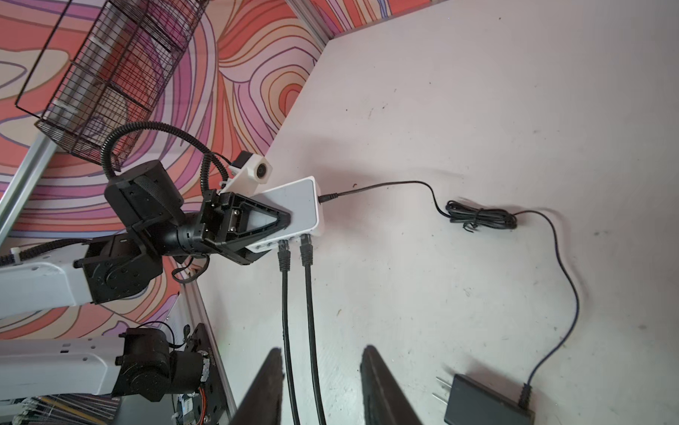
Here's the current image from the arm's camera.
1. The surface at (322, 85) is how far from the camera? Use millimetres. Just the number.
611
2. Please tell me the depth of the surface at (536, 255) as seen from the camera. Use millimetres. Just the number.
230
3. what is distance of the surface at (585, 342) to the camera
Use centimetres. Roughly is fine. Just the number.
19
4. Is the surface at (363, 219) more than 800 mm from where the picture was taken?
No.
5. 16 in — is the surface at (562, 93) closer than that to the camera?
Yes.
